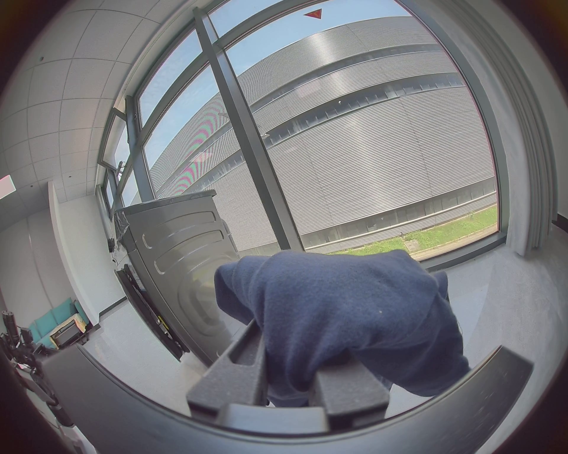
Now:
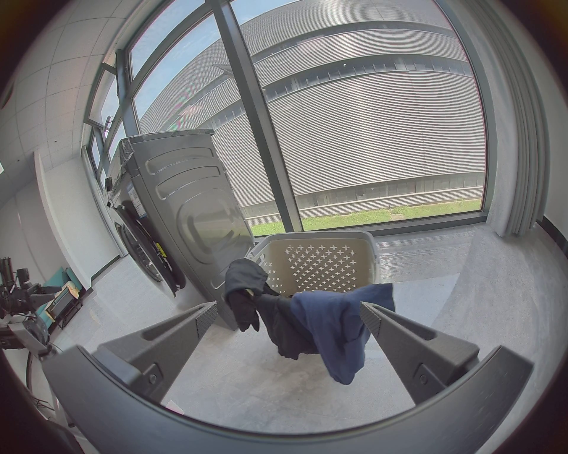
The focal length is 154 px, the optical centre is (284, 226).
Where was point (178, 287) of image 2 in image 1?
[183, 351]
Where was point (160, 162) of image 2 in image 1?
[158, 233]
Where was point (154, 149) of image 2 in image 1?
[151, 220]
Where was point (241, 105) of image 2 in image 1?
[242, 154]
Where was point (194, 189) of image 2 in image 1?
[195, 258]
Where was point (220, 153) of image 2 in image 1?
[226, 206]
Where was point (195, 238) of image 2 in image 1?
[198, 310]
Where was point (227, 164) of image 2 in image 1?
[234, 217]
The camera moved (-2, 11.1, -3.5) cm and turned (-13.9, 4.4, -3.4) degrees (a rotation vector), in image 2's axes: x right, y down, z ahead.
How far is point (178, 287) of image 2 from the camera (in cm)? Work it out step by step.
Match in image 1: (183, 351)
Lens distortion: too large to triangulate
Depth ~ 51.6 cm
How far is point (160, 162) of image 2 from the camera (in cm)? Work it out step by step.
Match in image 1: (158, 233)
Lens distortion: too large to triangulate
Depth ~ 38.2 cm
